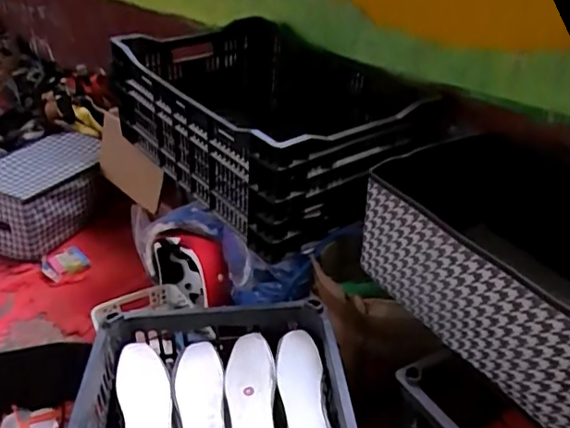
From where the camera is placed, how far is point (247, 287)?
1077mm

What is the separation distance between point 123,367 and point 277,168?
381mm

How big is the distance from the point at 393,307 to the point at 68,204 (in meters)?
1.065

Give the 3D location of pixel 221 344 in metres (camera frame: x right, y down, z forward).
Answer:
(-0.100, 0.205, 0.892)

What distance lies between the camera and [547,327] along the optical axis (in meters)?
0.616

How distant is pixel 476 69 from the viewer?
101.6 cm

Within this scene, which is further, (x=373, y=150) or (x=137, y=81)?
(x=137, y=81)

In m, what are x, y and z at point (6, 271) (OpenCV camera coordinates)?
(-0.748, 0.156, 1.525)

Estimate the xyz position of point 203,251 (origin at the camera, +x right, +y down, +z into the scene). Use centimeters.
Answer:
(-17.4, 8.0, 120.8)

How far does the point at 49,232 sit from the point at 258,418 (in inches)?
41.36

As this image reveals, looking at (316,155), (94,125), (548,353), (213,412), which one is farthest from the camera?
(94,125)

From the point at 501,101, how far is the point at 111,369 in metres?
0.777

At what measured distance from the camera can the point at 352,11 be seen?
1023 mm

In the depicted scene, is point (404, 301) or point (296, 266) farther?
point (296, 266)

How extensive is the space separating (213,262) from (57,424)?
0.413 metres

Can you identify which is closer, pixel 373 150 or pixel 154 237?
pixel 373 150

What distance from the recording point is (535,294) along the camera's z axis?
62.4 cm

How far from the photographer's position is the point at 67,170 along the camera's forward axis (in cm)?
168.2

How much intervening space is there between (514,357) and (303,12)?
700 mm

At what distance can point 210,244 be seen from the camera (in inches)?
47.12

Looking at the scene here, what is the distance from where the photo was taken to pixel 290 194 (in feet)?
2.998

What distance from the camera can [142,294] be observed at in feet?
4.003

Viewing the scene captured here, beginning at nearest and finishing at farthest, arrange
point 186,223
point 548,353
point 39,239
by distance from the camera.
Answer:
1. point 548,353
2. point 186,223
3. point 39,239
